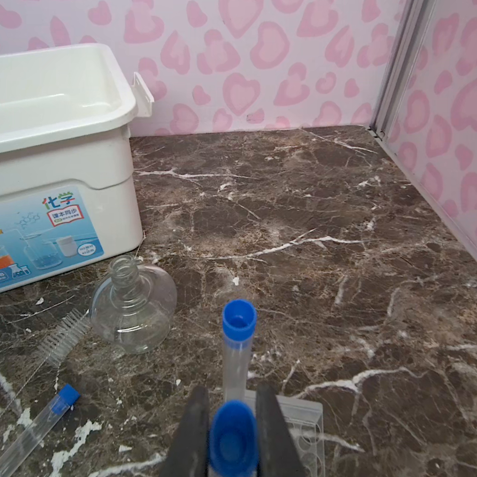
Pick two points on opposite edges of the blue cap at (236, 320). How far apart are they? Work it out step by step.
Physical size ~ 1.5 cm
Edge pixels: (222, 320), (256, 320)
Size in the image = 256 - 222 = 34 px
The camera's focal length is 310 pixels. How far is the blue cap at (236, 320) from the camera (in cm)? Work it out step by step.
Depth = focal length * physical size / size in the image = 310 * 1.5 / 34 = 13.7 cm
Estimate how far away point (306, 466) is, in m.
0.230
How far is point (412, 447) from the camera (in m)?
0.242
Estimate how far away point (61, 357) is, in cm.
29.2
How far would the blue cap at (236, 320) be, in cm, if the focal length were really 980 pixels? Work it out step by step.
Depth = focal length * physical size / size in the image = 980 * 1.5 / 34 = 43.2 cm
